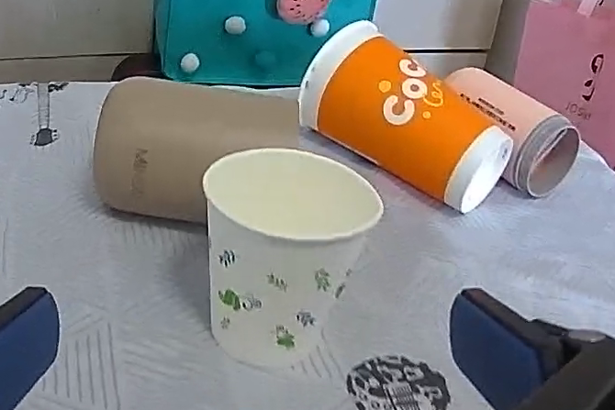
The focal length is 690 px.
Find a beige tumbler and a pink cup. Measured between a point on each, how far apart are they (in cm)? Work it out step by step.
Beige tumbler: pixel (188, 158), depth ≈ 34.2 cm
Pink cup: pixel (524, 130), depth ≈ 44.4 cm
Gap in the image plane ≈ 22.0 cm
Depth gap = 44.4 - 34.2 = 10.2 cm
Distance = sqrt(gap in the image plane^2 + depth gap^2) = sqrt(22.0^2 + 10.2^2) = 24.2 cm
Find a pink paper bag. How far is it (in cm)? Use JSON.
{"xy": [596, 83], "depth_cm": 97.4}
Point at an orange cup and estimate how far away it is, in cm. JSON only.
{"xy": [409, 116], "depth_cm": 42.5}
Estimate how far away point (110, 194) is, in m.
0.35
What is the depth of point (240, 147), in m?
0.34
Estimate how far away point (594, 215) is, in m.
0.45
